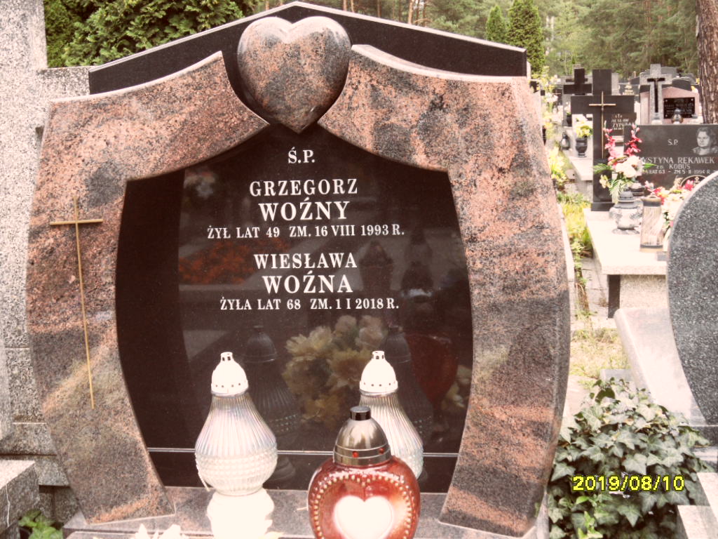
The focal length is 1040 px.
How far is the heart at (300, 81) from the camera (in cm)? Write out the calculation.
Edge pixels: (299, 20), (299, 132)
Actual span ~ 22.1 cm
Span in the image = 132 - 20 = 112 px
Depth = focal length * actual span / span in the image = 1040 * 22.1 / 112 = 205.2 cm
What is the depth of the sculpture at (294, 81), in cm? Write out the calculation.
Edge pixels: (298, 20), (298, 133)
Actual span ~ 22.2 cm
Span in the image = 133 - 20 = 113 px
Depth = focal length * actual span / span in the image = 1040 * 22.2 / 113 = 204.3 cm
